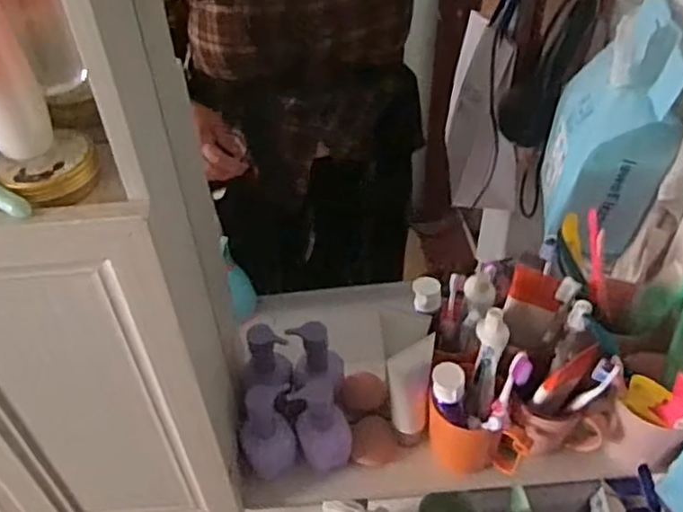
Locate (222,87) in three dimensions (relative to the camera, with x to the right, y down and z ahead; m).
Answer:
(-0.173, -0.244, 0.939)

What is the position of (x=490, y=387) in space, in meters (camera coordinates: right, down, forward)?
(0.150, 0.133, 0.663)

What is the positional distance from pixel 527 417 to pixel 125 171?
47.9 centimetres

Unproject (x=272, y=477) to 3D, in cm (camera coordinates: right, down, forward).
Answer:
(-7.7, 24.7, 72.5)

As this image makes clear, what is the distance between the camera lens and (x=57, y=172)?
16.91 inches

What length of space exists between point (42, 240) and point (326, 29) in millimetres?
583

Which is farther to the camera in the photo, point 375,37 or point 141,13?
point 375,37

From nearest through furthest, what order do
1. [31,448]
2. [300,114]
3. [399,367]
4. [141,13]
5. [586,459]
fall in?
[141,13] → [31,448] → [399,367] → [586,459] → [300,114]

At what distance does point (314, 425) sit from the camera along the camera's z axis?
71.3 cm

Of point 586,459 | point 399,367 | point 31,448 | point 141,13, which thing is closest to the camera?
point 141,13

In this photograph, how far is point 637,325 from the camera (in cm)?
74.1

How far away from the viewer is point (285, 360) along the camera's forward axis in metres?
0.778

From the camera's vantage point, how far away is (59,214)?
16.61 inches

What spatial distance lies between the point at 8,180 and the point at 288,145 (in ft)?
1.877

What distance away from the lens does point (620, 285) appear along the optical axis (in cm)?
77.4

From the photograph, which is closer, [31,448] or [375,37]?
[31,448]

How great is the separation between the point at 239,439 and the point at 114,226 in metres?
0.373

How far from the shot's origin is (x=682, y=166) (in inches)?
28.25

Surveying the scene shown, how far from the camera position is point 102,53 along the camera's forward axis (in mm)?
357

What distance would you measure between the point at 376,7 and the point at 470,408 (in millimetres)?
542

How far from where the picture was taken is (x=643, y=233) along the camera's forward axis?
0.784m

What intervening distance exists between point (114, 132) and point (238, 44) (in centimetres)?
54.7

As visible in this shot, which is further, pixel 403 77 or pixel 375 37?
pixel 403 77
